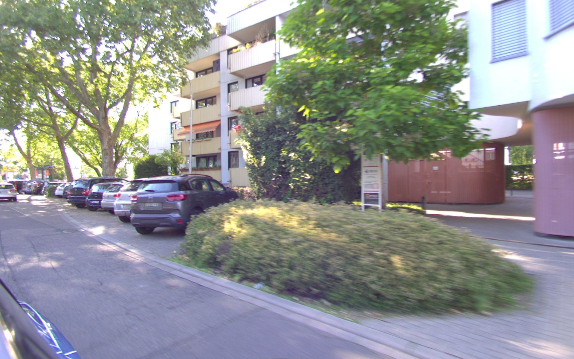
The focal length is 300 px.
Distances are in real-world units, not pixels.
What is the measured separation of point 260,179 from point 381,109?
25.5 ft

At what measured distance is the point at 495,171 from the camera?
13423mm

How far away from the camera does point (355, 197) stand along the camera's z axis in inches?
466

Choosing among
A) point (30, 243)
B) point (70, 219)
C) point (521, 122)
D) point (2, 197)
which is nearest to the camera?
point (30, 243)

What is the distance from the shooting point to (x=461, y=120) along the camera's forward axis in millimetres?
7816

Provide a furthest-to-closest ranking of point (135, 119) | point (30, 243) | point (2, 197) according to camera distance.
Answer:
point (135, 119)
point (2, 197)
point (30, 243)

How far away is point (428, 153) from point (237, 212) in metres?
5.20

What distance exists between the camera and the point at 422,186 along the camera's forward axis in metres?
14.8

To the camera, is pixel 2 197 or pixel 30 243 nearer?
pixel 30 243

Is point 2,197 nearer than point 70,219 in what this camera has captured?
No

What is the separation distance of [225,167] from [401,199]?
47.8ft

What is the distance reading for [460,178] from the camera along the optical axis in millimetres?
13816

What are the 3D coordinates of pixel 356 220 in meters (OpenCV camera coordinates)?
(1.20, 0.67, 4.88)

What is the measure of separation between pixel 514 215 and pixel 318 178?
23.3 feet

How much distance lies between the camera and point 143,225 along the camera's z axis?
7.68 meters

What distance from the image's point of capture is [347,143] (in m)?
8.40

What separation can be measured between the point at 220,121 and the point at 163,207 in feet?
61.0

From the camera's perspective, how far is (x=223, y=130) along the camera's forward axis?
25.0m

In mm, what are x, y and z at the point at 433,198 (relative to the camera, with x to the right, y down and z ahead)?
(7331, 941, 14452)

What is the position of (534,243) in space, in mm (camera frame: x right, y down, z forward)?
(5766, 1449, 6841)

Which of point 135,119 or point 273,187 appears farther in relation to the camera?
point 135,119

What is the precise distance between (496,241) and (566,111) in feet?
10.6

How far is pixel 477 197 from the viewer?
1341cm
